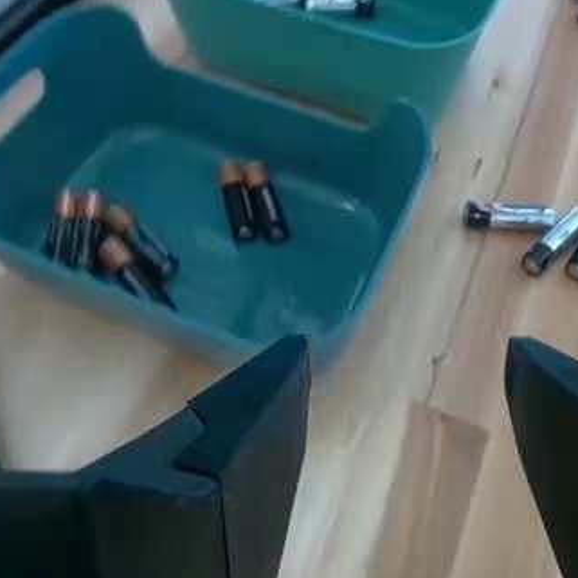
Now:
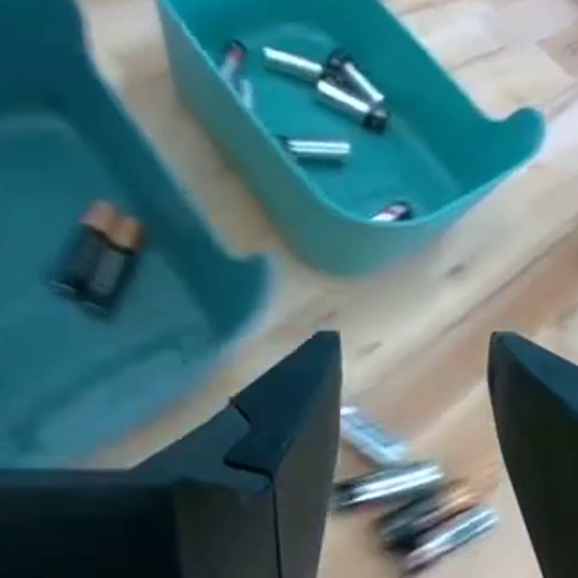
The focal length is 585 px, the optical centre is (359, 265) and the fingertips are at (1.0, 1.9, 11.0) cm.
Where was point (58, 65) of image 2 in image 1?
[130, 76]
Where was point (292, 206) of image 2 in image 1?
[366, 69]
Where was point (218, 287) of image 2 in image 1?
[350, 172]
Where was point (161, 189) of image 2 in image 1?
[269, 120]
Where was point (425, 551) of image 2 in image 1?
out of view
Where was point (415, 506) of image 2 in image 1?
out of view
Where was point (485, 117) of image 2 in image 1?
out of view
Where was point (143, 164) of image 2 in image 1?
[245, 110]
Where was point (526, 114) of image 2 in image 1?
out of view
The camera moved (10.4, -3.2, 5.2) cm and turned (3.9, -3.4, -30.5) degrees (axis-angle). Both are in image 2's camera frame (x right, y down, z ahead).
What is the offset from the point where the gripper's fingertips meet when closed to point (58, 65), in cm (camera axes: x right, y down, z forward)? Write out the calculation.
In image 1: (130, 76)
Lens distortion: small
Corrected for the turn = (130, 76) rotated by (-3.9, 3.4, 30.5) degrees = (284, 43)
Parallax in x = 284 - 58 = 226 px
Pixels from centre = 284 - 359 = -75 px
Depth = (focal length × move right - pixels from centre × move ahead) / parallax = (585 × 10.4 - (-75) × 5.2) / 226 = (6084 - (-390)) / 226 = 6474 / 226 = 28.6 cm
Right of the camera ≈ -14.9 cm
Down from the camera ≈ -9.9 cm
Offset = (right, down, depth) - fingertips = (-14.9, -9.9, 28.6) - (1.0, 1.9, 11.0) = (-15.9, -11.8, 17.6) cm
Is that point where the fingertips would close? no
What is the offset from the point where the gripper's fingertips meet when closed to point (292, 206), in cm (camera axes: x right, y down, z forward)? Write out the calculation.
In image 1: (366, 69)
Lens distortion: small
Corrected for the turn = (366, 69) rotated by (-3.9, 3.4, 30.5) degrees = (486, 148)
Parallax in x = 486 - 292 = 194 px
Pixels from centre = 486 - 359 = 127 px
Depth = (focal length × move right - pixels from centre × move ahead) / parallax = (585 × 10.4 - 127 × 5.2) / 194 = (6084 - 660.4) / 194 = 5423.6 / 194 = 28.0 cm
Right of the camera = (x - centre x) × depth / focal length = (292 - 359) × 28.0 / 585 = -3.2 cm
Down from the camera = (y - centre y) × depth / focal length = (206 - 265) × 28.0 / 585 = -2.8 cm
Offset = (right, down, depth) - fingertips = (-3.2, -2.8, 28.0) - (1.0, 1.9, 11.0) = (-4.2, -4.7, 17.0) cm
Is that point where the fingertips would close? no
